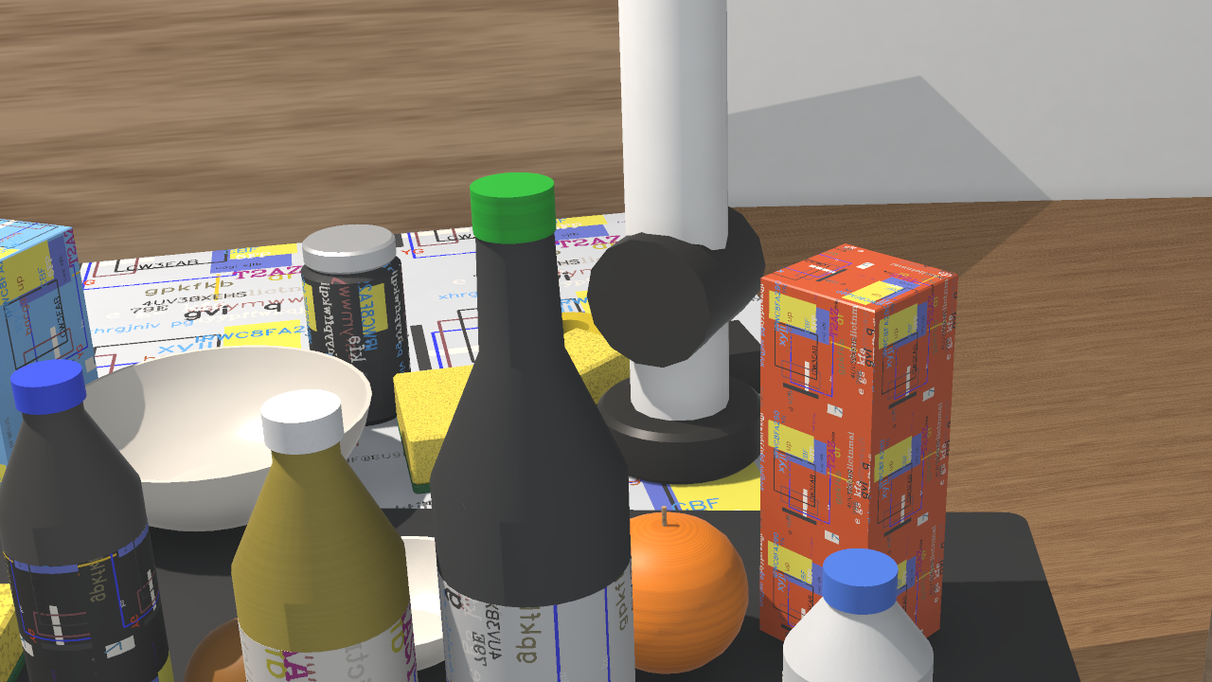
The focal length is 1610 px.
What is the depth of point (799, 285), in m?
0.757
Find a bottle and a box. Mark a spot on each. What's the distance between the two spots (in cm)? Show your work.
Bottle: pixel (529, 475), depth ≈ 58.2 cm
Box: pixel (854, 426), depth ≈ 75.4 cm
Gap in the image plane ≈ 14.4 cm
Depth gap = 75.4 − 58.2 = 17.2 cm
Straight-line distance = √(gap in the image plane² + depth gap²) = √(14.4² + 17.2²) = 22.4 cm
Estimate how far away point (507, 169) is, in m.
1.465
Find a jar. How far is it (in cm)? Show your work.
Position in the image: (358, 306)
Edge pixels: (308, 329), (406, 320)
Size in the image = √((406 − 308)² + (329 − 320)²) = 98 px
Actual size ≈ 6.5 cm
Depth = focal length × actual size ÷ size in the image = 1610 × 6.5 ÷ 98 = 106.8 cm
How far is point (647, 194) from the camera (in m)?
0.953
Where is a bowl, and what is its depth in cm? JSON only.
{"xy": [212, 424], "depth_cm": 106.2}
